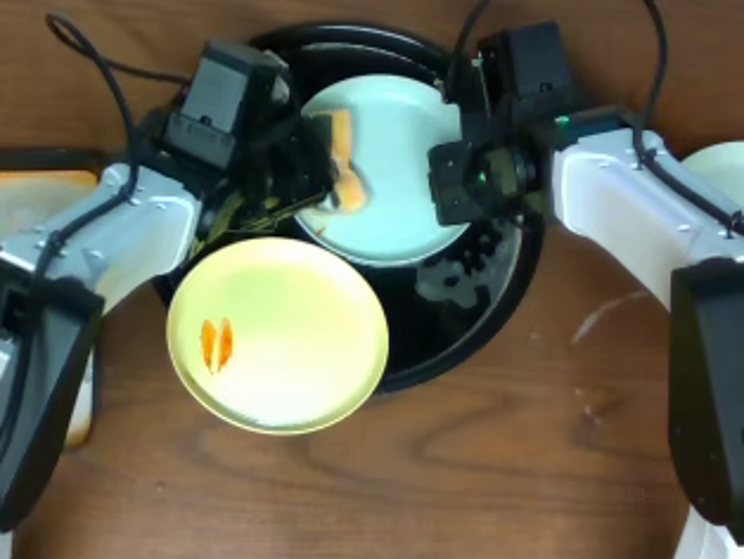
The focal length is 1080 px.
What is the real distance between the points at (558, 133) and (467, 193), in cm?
18.5
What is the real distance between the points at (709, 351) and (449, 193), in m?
0.389
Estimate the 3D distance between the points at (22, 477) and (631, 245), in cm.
35.5
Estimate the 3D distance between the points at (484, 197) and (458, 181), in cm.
3.1
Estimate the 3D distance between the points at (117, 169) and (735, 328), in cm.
36.2
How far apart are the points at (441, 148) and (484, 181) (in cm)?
5.4
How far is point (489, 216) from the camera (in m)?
0.871
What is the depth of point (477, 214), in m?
0.870
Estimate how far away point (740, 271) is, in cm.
50.4
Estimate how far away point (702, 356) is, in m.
0.499
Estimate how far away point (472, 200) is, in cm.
87.0
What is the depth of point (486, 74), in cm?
78.4
